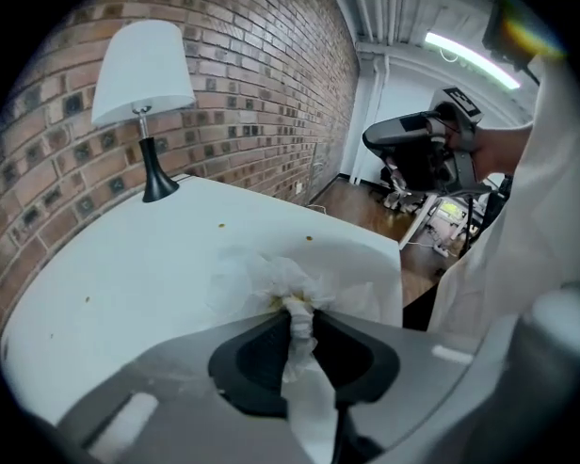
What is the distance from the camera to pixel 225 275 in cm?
13.7

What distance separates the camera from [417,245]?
1452 millimetres

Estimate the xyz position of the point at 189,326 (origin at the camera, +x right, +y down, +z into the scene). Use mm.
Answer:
(-86, 78, 93)

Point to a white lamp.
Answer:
(142,79)

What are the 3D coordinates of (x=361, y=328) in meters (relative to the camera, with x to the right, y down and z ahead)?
(0.040, 0.055, 0.066)

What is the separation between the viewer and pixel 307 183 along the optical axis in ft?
4.745

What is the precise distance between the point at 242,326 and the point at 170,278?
11.2cm

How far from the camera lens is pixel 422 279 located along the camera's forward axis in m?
1.055

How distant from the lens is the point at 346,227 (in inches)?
8.66

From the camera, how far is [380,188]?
8.418 ft

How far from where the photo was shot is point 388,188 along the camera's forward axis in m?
2.467

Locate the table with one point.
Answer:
[131,266]

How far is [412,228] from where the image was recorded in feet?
3.601

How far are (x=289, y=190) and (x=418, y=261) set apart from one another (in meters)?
1.586

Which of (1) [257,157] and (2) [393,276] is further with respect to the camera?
(1) [257,157]

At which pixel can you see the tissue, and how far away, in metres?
(294, 319), 0.095 metres

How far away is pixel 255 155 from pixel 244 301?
73.0cm

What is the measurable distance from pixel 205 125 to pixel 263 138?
1.095 ft

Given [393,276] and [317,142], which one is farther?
[317,142]

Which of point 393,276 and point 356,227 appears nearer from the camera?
point 393,276
